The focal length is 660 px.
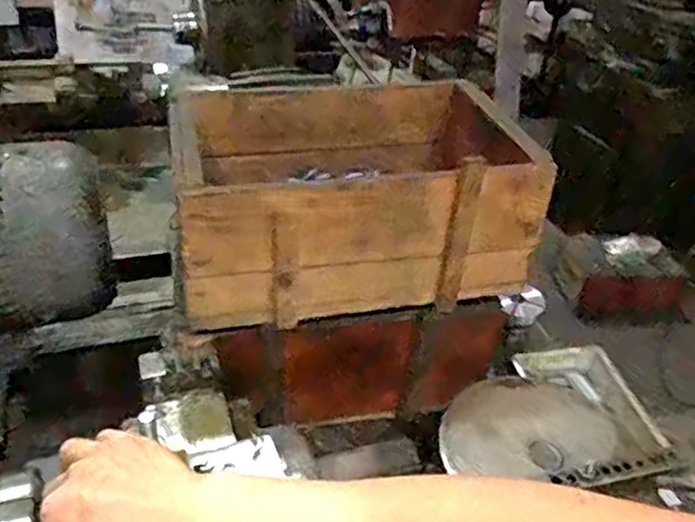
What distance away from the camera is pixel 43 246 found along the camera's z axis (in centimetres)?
64.1

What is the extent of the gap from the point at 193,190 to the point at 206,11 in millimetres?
842

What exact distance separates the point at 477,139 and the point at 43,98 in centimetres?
81.7

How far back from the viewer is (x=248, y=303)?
0.624 metres

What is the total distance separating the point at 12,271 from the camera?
2.052ft

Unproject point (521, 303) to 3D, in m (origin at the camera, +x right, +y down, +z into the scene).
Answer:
(0.226, 0.055, 0.851)

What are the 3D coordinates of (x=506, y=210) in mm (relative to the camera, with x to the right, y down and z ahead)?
(155, -49, 636)

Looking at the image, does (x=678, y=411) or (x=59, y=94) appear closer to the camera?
(x=59, y=94)

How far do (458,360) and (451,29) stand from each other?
6.834ft

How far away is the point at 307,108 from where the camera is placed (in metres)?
0.777

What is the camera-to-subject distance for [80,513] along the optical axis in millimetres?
349

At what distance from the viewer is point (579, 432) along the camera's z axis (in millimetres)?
627

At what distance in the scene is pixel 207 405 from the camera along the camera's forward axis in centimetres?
59.2

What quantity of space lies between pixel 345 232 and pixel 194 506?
1.035 feet

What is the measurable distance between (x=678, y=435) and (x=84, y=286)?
5.859 ft

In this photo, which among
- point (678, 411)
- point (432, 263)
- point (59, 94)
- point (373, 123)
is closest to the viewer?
point (432, 263)

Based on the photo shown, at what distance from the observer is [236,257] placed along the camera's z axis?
23.16 inches

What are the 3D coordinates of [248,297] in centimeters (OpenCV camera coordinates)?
(-9.4, 3.4, 61.8)

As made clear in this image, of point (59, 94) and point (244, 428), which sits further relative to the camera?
point (59, 94)

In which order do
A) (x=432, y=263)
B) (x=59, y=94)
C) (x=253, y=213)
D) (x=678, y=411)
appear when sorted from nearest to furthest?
(x=253, y=213) < (x=432, y=263) < (x=59, y=94) < (x=678, y=411)

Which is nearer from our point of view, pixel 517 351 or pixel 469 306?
pixel 469 306

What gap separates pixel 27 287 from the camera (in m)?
0.639
